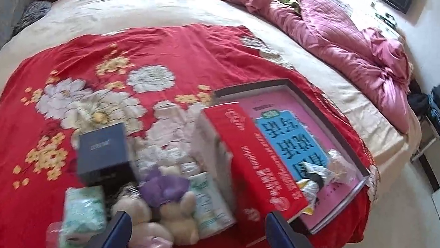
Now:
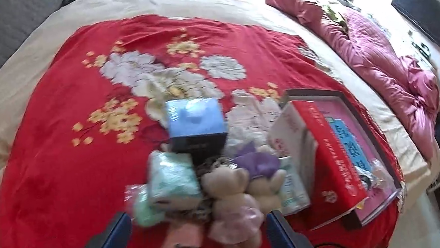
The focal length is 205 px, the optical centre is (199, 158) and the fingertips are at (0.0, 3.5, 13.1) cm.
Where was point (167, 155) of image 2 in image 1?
[80, 191]
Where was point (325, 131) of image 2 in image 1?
[245, 136]
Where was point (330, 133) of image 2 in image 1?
[254, 137]
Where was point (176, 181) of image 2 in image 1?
[80, 219]
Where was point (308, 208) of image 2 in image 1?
[233, 227]
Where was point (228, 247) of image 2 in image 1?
out of view
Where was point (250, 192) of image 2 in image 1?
[160, 218]
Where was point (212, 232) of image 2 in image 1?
out of view
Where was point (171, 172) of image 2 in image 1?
[79, 209]
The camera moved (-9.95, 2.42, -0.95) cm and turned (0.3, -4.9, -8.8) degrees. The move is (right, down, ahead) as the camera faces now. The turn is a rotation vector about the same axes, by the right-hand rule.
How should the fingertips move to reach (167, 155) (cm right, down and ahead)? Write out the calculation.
Same point in image 1: (80, 191)
Lens distortion: too large to triangulate
Depth ≈ 24.9 cm
Right of the camera = (x - centre x) · depth / focal length = (167 - 199) · 24.9 / 205 = -3.9 cm
Down from the camera = (y - centre y) · depth / focal length = (155 - 158) · 24.9 / 205 = -0.4 cm
Offset = (right, down, depth) - fingertips = (-3.9, -0.4, 24.9) - (0.0, 3.5, 13.1) = (-3.9, -3.9, 11.8) cm
Would closing now pinch that exact spot? no
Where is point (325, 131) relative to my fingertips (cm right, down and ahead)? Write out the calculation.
Same point in image 1: (245, 136)
Lens distortion: too large to triangulate
Depth ≈ 25.7 cm
Right of the camera ≈ 18.2 cm
Down from the camera ≈ -4.0 cm
Offset = (right, down, depth) - fingertips = (18.2, -4.0, 25.7) - (0.0, 3.5, 13.1) = (18.2, -7.5, 12.6) cm
Would closing now pinch that exact spot? no
